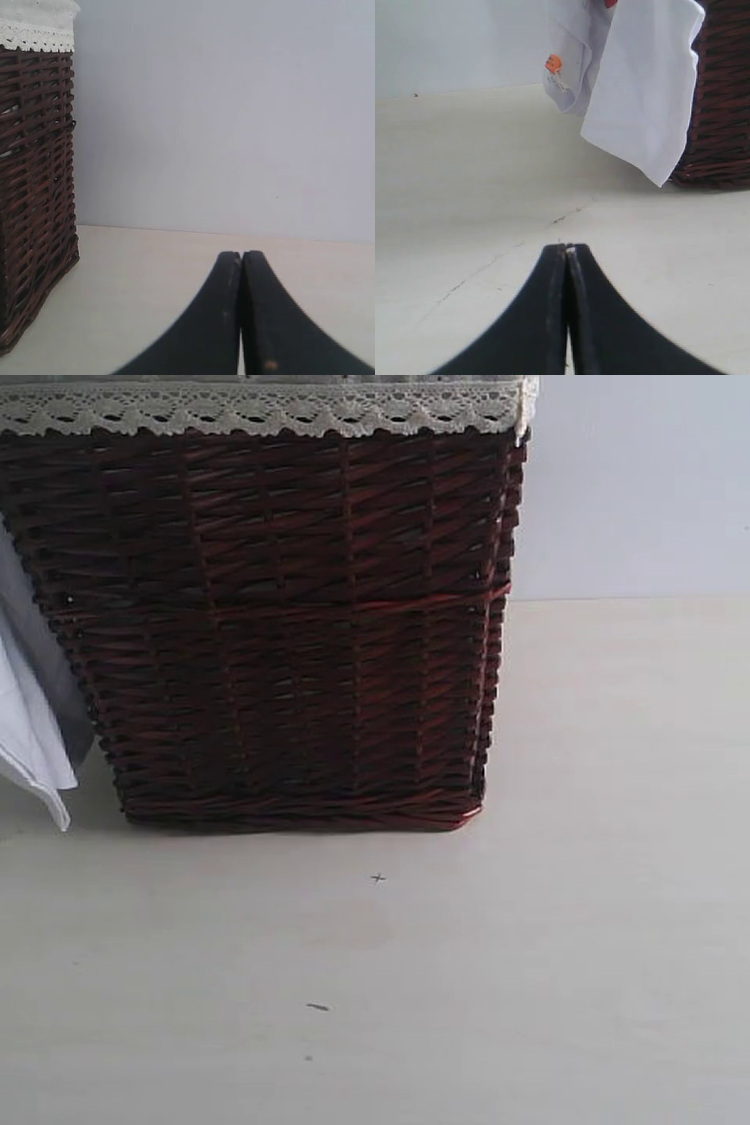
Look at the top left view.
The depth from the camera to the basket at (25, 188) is 40 cm.
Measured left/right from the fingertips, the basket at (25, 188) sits 22 cm to the left.
